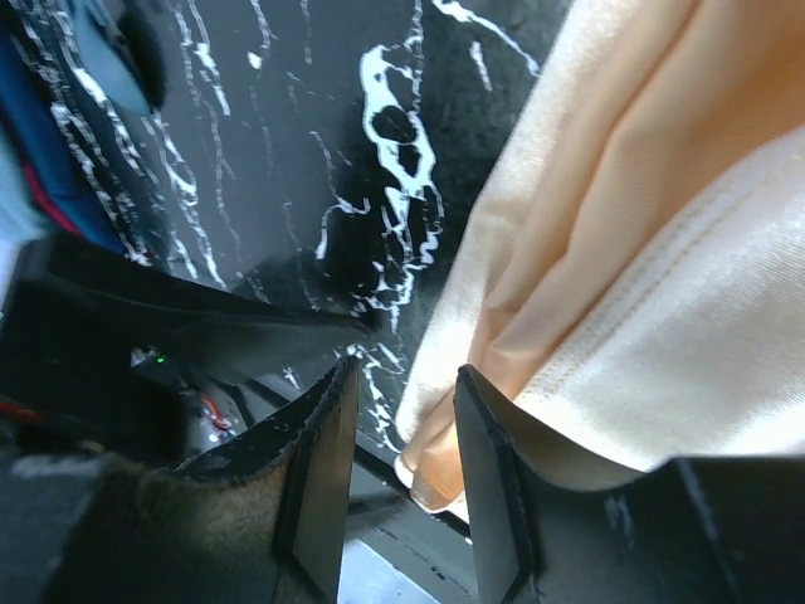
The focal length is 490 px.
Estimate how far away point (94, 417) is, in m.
0.17
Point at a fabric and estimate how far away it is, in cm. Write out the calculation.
Location: (34, 131)
Endpoints: (28, 159), (62, 140)
Apparent span = sqrt((62 - 28)^2 + (159 - 140)^2) = 39 px
Actual span ≈ 2.4 cm
Depth = focal length * actual span / apparent span = 490 * 2.4 / 39 = 30.2 cm
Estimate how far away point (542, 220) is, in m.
0.12
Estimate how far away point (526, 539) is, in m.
0.06
